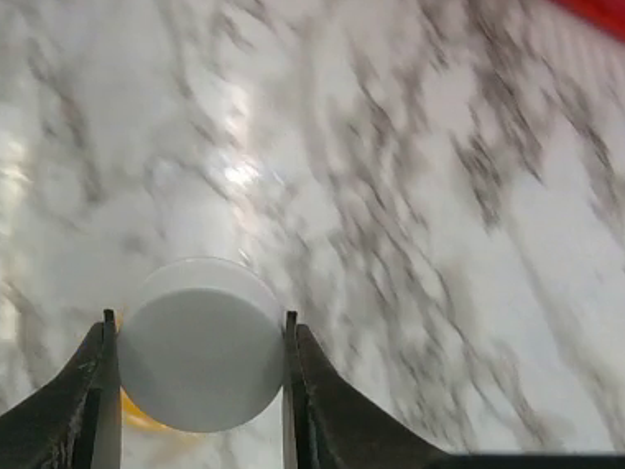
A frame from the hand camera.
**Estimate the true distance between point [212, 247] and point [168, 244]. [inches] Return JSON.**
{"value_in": 1.1}

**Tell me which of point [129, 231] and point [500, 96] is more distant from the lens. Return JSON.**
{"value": "point [500, 96]"}

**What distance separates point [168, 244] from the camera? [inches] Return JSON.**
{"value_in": 16.0}

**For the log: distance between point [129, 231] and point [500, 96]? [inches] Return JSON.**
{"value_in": 11.1}

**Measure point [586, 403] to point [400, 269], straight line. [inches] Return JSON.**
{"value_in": 5.8}

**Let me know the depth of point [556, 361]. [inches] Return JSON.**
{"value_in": 17.2}

